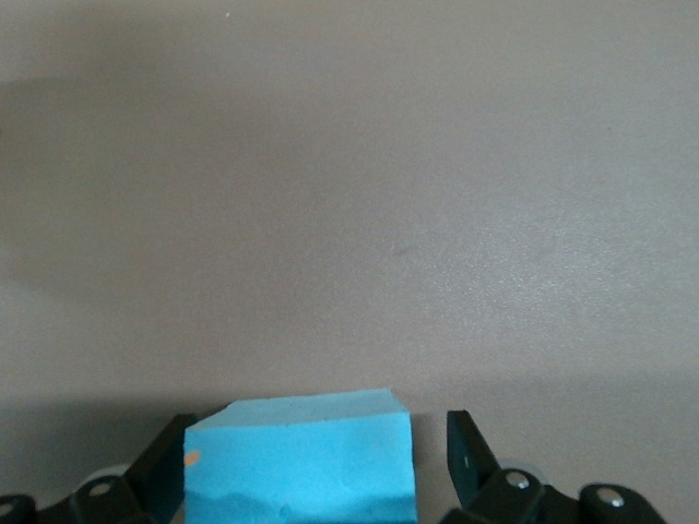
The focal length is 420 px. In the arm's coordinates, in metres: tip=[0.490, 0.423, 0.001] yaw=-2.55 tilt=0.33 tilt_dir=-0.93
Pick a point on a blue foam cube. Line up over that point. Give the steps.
Blue foam cube: at (300, 457)
Spot straight below the gripper: (324, 417)
Gap right in the picture ~ -0.003 m
Gap up in the picture ~ -0.004 m
Picture right, in the arm's axes = (cos(yaw), sin(yaw)) = (cos(-2.55), sin(-2.55)) = (-0.830, -0.558)
Picture up, in the arm's axes = (-sin(yaw), cos(yaw)) = (0.558, -0.830)
Move = gap right * picture right + gap up * picture up = -0.003 * (-0.830, -0.558) + (-0.004) * (0.558, -0.830) = (0.000, 0.005) m
New position = tip + move = (0.490, 0.423) + (0.000, 0.005) = (0.490, 0.428) m
Distance to move = sqrt(0.000**2 + 0.005**2) = 0.005 m
Lined up before the move (within 0.02 m)? 0.005 < 0.02, so yes
